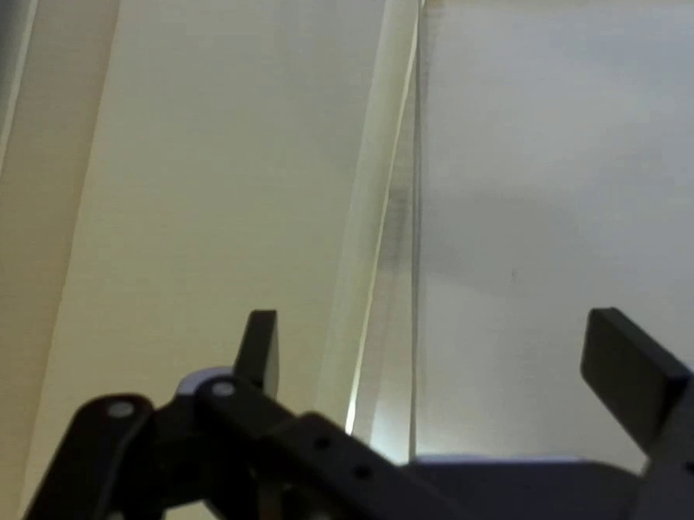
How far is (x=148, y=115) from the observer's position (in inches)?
11.22

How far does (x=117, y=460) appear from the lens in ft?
0.302

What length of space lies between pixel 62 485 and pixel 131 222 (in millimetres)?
213

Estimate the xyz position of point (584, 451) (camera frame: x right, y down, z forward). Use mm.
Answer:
(87, 71, 215)

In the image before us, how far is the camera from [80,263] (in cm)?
28.8

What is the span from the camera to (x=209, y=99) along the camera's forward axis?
276 millimetres

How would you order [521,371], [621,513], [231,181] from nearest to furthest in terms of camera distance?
[621,513], [521,371], [231,181]

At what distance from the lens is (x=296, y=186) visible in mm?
260

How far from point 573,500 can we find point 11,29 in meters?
0.387

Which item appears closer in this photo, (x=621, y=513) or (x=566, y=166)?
(x=621, y=513)

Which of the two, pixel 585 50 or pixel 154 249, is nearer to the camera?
pixel 585 50

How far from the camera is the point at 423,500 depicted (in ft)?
0.251

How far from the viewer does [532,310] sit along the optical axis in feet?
0.738

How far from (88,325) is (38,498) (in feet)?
0.710

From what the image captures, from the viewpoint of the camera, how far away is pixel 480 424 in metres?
0.228

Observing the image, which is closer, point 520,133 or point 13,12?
point 520,133

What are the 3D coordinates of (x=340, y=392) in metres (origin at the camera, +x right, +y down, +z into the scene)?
(-0.003, 0.057, 0.246)

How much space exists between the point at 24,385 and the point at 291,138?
0.201m

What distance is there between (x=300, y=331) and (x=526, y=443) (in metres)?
0.102

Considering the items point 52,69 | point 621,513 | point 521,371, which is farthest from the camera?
point 52,69

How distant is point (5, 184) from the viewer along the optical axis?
0.329 m

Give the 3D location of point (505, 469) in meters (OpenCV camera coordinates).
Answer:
(0.026, 0.034, 0.095)

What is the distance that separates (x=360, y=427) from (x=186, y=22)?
0.211 m
